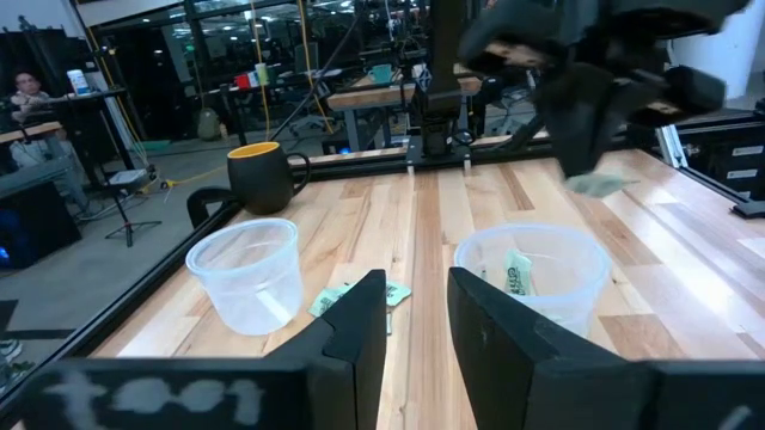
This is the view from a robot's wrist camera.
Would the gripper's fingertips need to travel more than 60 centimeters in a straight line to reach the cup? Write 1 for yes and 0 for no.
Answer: 0
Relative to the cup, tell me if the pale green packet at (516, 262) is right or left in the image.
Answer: right
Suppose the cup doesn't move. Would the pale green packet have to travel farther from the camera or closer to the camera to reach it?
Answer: farther
